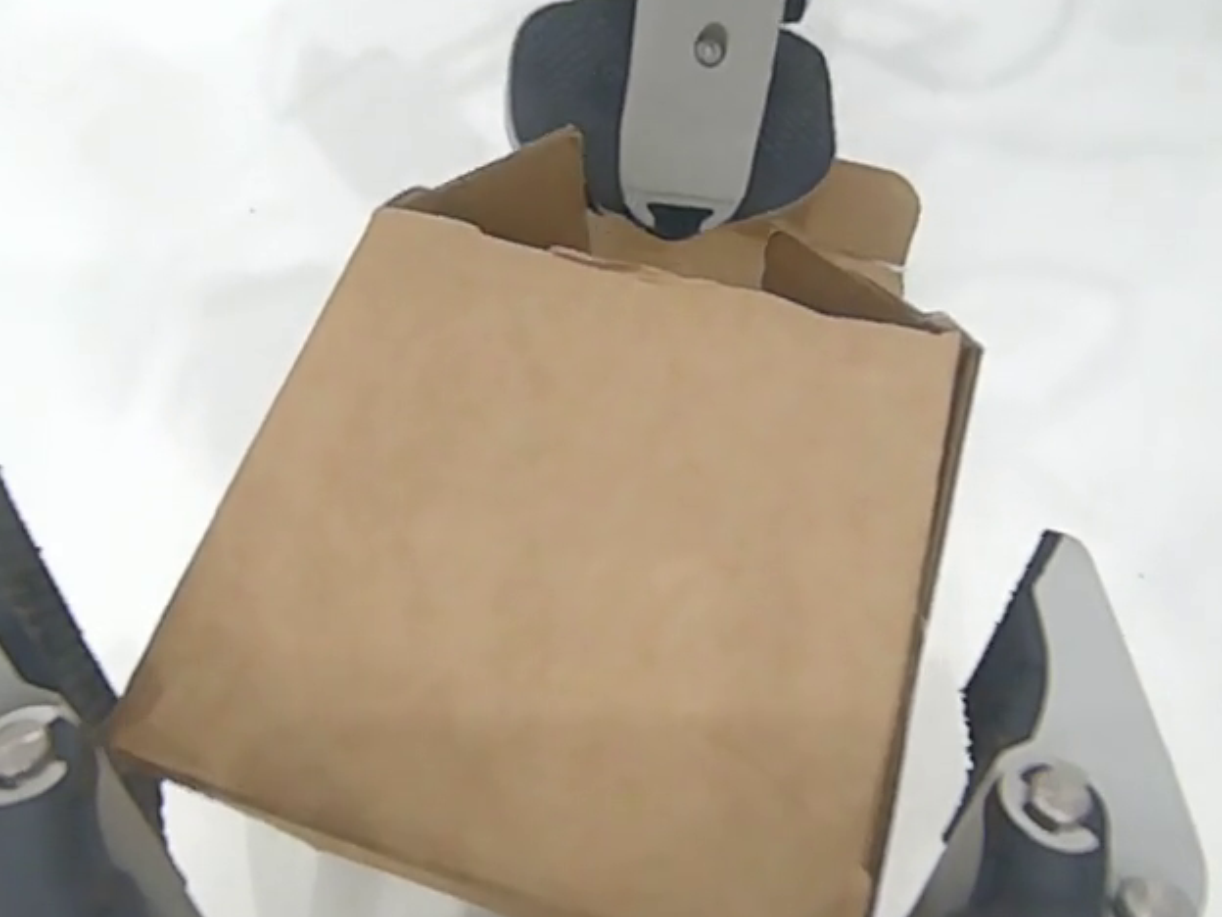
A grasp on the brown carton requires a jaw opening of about 8 centimeters.
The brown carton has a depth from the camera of 10 centimeters.
